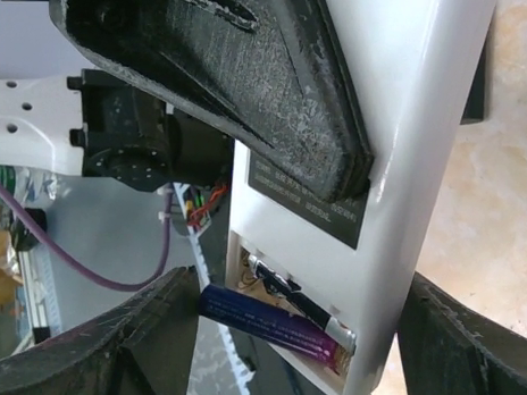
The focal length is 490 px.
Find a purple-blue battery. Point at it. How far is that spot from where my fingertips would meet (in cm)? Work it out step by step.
Where the fingertips would meet: pixel (292, 277), depth ≈ 14.9 cm
Purple-blue battery: pixel (226, 305), depth ≈ 13.7 cm
Forward = object depth - fingertip depth = 13.7 - 14.9 = -1.2 cm
Right of the fingertips ≈ -1.8 cm
Down from the fingertips ≈ 0.6 cm
Straight-line distance = √(forward² + right² + down²) = √((-1.2)² + (-1.8)² + 0.6²) = 2.2 cm
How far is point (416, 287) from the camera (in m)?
0.122
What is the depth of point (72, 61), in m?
0.695
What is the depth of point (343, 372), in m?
0.124
